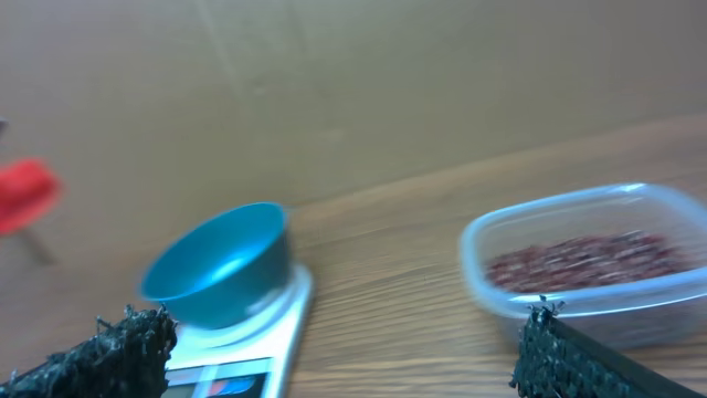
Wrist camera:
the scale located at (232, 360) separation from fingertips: 299 mm.
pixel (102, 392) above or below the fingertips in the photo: Below.
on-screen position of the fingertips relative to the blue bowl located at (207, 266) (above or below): Below.
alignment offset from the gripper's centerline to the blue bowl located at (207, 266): Left: 183 mm, down: 196 mm.
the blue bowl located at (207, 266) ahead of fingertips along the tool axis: 302 mm.
